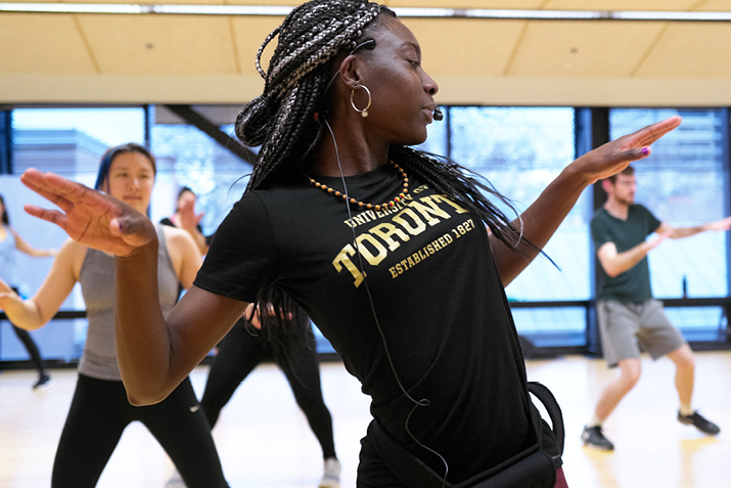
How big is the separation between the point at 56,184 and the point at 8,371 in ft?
26.6

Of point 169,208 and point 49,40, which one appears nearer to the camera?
point 49,40

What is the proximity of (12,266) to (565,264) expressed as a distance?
6.17 m

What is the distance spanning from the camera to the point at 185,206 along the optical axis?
327cm

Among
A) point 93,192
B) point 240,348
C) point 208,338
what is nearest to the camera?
point 93,192

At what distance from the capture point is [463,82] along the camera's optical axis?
28.0 feet

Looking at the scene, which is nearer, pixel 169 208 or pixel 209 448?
pixel 209 448

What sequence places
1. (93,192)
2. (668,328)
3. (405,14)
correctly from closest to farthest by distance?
(93,192), (668,328), (405,14)

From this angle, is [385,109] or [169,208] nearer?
[385,109]

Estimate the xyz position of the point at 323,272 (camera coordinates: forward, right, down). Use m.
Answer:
(1.14, -0.06, 0.04)

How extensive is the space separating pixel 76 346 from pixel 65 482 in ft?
21.4

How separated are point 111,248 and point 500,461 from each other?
2.13ft

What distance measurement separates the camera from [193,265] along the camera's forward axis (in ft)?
8.72

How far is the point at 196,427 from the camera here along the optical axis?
94.1 inches

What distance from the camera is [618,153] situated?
4.37 ft

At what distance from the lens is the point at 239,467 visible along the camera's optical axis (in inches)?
167

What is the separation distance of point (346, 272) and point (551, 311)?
8.45 meters

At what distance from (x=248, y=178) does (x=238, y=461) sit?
3.31 m

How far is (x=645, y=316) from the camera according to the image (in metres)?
4.83

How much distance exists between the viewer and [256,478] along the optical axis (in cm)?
403

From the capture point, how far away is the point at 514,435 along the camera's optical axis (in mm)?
1191

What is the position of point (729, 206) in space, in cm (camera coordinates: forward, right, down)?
(959, 434, -44)

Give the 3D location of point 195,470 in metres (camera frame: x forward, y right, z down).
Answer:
(2.37, -0.54, 0.71)
